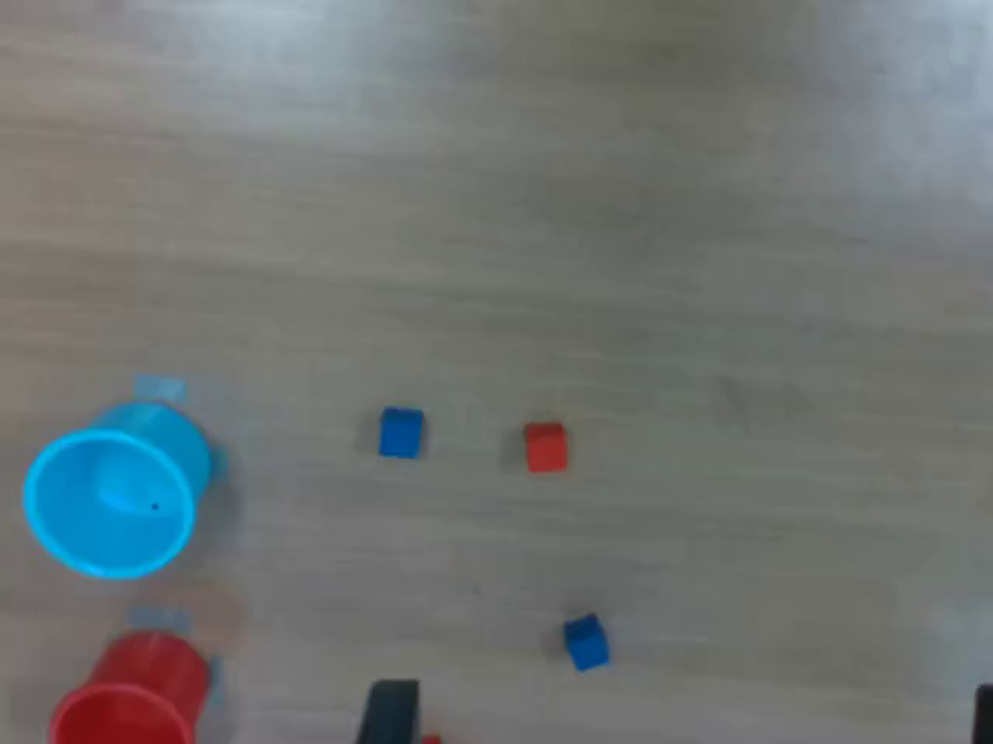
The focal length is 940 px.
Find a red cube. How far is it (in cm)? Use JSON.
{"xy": [546, 440], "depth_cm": 61.4}
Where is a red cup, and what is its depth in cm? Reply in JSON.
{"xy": [143, 693], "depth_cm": 61.6}
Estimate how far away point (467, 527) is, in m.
0.664
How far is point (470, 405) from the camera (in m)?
0.633
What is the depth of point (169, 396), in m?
0.625
